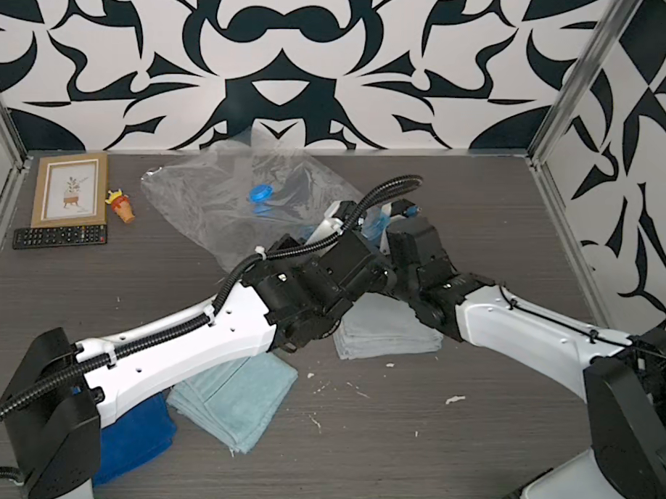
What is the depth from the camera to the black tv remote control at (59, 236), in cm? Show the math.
Real size: about 18.2 cm
Edges: (10, 239), (108, 234)
Size in pixels = sqrt((108 - 10)^2 + (239 - 234)^2) = 98 px
Focal length: about 550 px
Depth = focal length * real size / size in pixels = 550 * 18.2 / 98 = 102.1 cm
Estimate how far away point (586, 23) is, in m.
1.023
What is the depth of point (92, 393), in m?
0.435
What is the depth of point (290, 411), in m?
0.877
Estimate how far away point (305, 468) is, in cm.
82.7
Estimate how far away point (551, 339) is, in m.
0.533
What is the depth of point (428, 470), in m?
0.826
